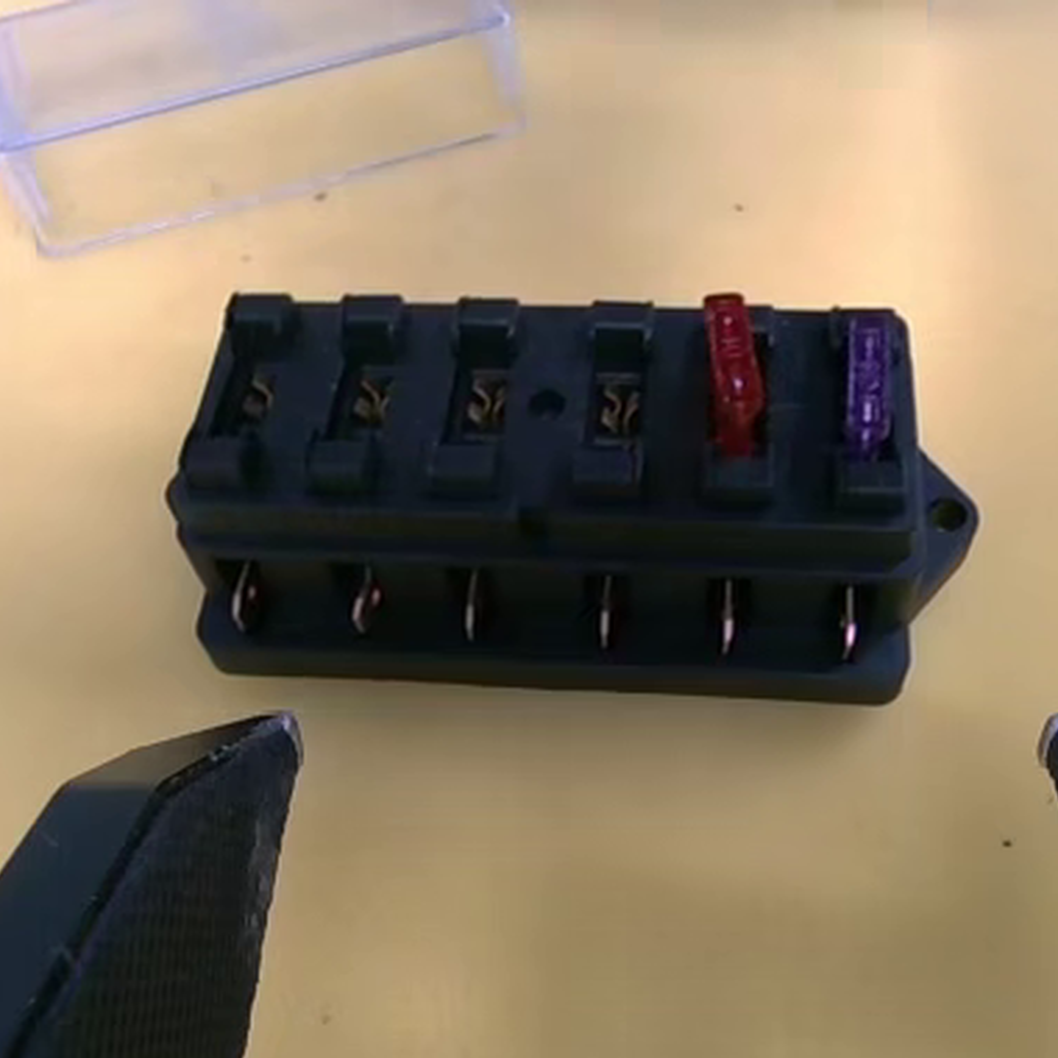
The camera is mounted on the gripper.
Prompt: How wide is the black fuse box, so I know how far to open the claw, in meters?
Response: ~0.048 m

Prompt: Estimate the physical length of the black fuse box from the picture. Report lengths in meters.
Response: ~0.098 m

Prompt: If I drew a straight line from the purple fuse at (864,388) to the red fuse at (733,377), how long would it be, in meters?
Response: ~0.015 m

